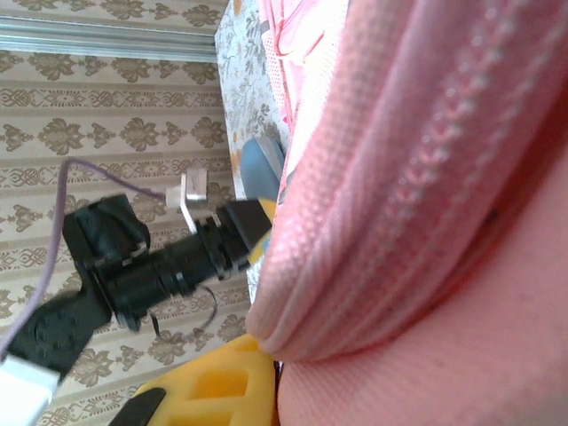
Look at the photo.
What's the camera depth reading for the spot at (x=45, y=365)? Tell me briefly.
About 30.3 cm from the camera.
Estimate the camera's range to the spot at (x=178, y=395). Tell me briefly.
Approximately 5.9 cm.
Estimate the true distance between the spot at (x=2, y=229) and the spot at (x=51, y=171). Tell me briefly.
Straight line: 12.4 cm.
